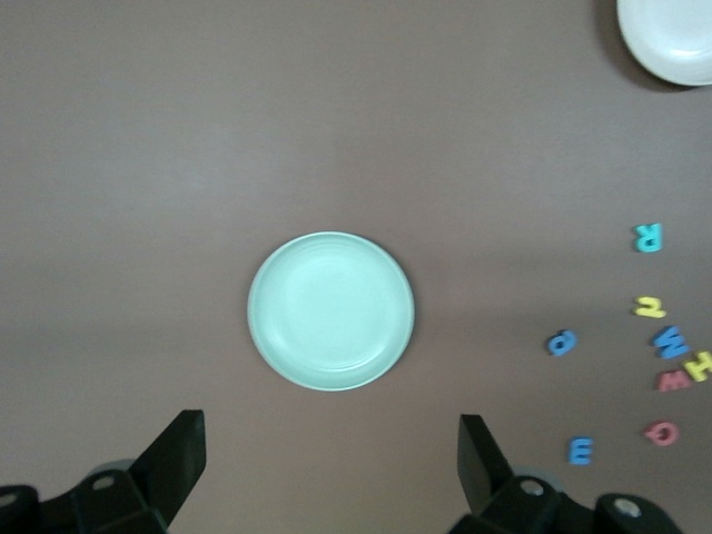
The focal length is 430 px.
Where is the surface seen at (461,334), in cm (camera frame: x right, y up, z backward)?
(13.0, -8.0, -55.4)

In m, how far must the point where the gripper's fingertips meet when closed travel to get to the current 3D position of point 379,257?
0.369

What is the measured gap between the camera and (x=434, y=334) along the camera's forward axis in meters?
0.554

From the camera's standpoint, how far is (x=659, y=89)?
505 mm

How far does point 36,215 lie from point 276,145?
1.047 ft

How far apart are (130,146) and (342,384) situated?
0.393m

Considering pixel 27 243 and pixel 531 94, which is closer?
pixel 531 94

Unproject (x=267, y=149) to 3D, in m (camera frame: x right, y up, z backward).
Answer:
(-0.112, 0.149, -0.523)

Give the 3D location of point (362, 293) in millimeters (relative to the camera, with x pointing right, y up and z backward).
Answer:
(3, -27, -543)

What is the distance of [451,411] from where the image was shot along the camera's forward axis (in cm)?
56.9

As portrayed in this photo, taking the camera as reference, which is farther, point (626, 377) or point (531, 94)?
point (626, 377)

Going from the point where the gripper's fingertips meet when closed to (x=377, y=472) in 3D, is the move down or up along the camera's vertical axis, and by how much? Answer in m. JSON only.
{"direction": "down", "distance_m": 0.210}

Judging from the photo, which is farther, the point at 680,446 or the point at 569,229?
the point at 680,446

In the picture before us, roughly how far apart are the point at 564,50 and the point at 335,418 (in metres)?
0.535

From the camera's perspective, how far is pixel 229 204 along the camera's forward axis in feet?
1.753

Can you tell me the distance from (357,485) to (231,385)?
0.220m

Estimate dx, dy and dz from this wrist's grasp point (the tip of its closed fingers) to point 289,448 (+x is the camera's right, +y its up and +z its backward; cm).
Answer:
(-8.4, -17.7, -41.7)

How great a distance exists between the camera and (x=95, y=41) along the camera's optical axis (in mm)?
508

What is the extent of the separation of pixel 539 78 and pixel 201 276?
0.477 metres

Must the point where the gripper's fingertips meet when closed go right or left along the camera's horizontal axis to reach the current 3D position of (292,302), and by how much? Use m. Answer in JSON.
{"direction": "left", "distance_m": 0.075}

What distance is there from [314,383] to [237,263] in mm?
180

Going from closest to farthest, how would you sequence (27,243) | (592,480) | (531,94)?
(531,94), (27,243), (592,480)

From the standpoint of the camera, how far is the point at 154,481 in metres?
0.118

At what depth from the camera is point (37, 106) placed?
1.707 feet

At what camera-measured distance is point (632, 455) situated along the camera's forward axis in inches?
22.64

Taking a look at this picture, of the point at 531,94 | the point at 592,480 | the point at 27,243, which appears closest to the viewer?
the point at 531,94

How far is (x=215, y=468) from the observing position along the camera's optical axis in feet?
1.928
